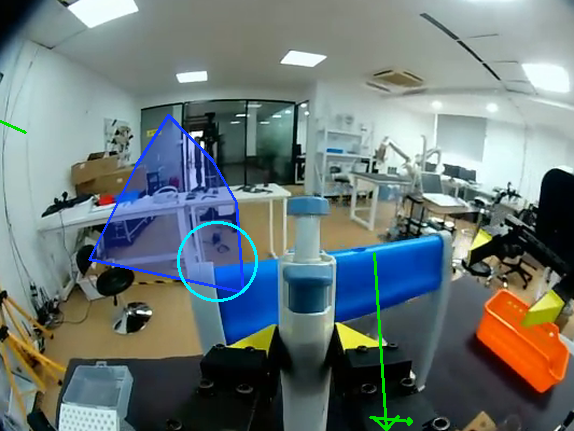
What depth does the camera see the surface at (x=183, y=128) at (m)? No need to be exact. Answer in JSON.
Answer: {"estimate_m": 4.9}
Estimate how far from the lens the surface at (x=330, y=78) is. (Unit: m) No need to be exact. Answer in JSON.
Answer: {"estimate_m": 4.0}
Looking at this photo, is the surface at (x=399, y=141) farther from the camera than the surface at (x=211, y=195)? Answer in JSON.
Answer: {"estimate": true}
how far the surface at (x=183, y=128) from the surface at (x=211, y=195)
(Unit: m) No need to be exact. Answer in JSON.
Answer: {"estimate_m": 4.3}
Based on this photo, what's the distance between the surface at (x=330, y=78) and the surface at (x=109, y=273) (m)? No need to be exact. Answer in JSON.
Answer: {"estimate_m": 4.7}
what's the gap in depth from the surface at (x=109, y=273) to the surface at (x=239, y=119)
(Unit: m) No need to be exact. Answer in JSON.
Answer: {"estimate_m": 4.0}
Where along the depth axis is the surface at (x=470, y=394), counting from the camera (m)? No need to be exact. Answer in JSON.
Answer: {"estimate_m": 0.2}
